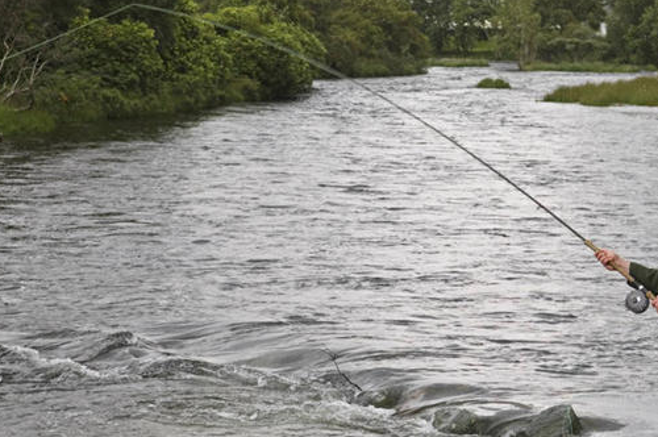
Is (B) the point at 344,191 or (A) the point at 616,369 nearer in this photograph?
(A) the point at 616,369

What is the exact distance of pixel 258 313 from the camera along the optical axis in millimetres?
13397

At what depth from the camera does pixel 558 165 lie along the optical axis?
2838 cm

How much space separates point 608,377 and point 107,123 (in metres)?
31.6

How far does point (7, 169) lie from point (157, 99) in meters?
18.9

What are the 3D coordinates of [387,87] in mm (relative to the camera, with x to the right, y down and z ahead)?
(3124, -6984, 67167)

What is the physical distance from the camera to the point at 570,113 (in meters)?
46.0

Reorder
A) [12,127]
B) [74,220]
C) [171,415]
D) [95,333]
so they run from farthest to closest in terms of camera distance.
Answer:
1. [12,127]
2. [74,220]
3. [95,333]
4. [171,415]

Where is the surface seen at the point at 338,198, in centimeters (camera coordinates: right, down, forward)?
(18, -38, 2321)

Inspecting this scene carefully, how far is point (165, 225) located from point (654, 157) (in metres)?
14.5

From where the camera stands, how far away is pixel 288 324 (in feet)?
42.3

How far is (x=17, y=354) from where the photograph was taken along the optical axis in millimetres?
11526

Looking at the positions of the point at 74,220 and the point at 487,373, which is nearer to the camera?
the point at 487,373

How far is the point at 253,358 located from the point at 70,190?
42.1ft

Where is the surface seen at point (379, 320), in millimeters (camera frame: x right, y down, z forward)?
(532, 1070, 13226)

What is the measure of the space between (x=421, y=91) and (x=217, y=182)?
39.0m

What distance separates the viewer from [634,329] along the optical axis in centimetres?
1294

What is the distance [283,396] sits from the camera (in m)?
10.3

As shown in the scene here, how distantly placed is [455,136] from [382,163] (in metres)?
7.03

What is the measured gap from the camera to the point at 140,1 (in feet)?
147

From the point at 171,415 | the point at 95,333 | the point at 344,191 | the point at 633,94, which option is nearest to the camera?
the point at 171,415

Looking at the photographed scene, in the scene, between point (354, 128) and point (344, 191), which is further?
point (354, 128)

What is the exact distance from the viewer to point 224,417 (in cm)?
963
